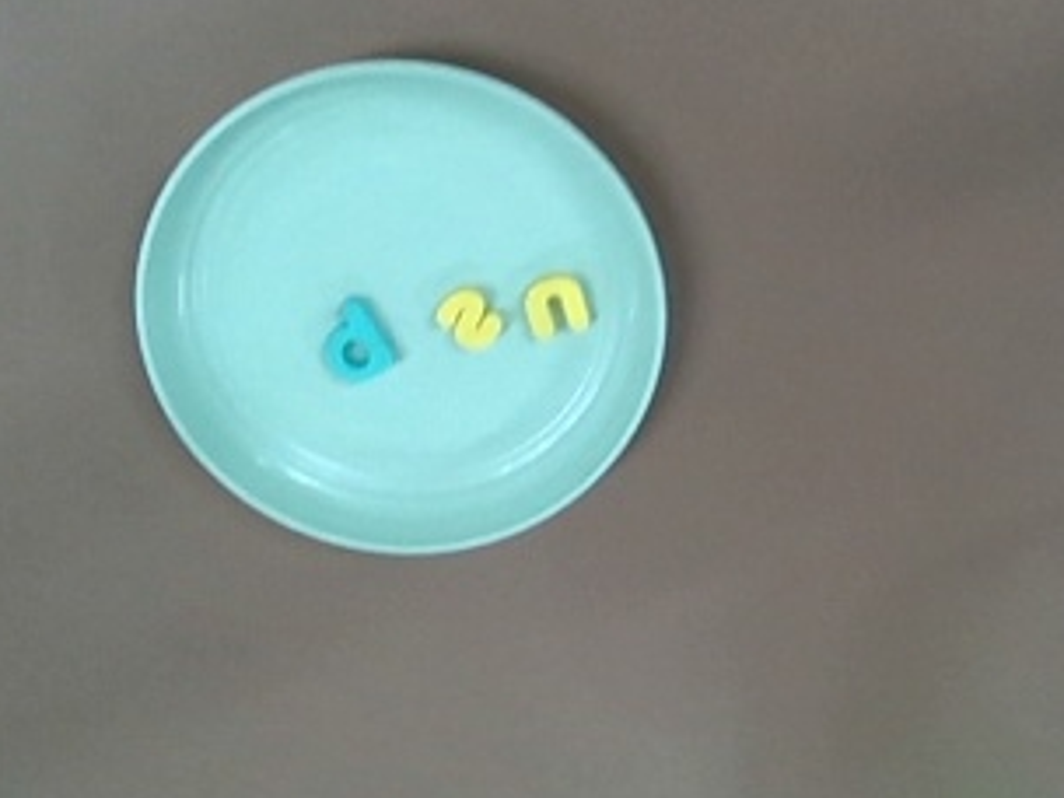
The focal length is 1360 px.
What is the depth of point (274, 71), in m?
0.496
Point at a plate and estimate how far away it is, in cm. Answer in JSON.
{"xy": [397, 274], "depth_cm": 52.6}
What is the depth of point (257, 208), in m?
0.511
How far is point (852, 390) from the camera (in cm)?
56.3
